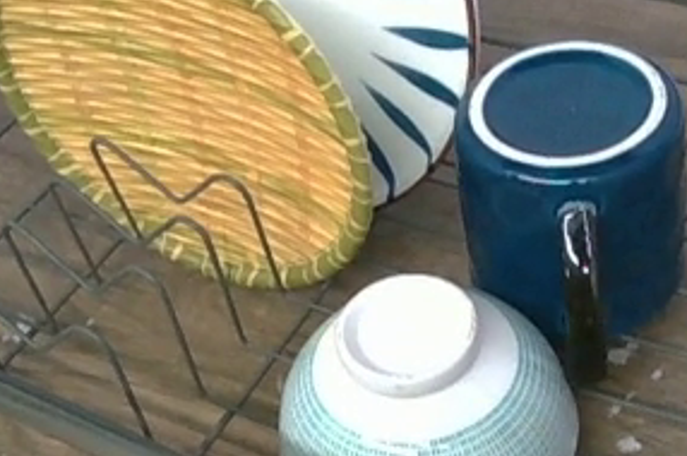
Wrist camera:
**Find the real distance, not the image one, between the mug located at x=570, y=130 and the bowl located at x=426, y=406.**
about 4.3 inches

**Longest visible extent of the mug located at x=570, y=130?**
about 5.0 inches

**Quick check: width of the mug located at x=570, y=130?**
about 3.2 inches

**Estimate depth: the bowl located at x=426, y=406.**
about 11.9 inches

